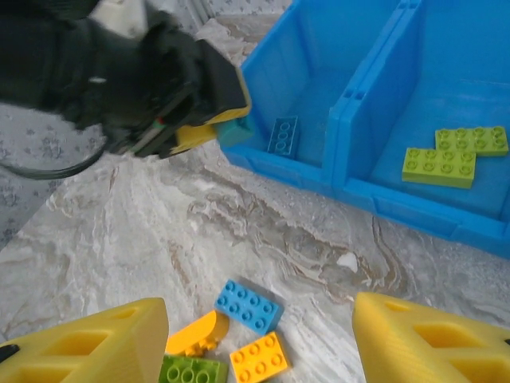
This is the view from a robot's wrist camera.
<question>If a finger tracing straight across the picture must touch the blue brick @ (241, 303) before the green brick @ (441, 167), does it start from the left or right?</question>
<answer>left</answer>
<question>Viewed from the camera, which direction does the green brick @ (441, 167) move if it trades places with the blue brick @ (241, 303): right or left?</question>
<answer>left</answer>
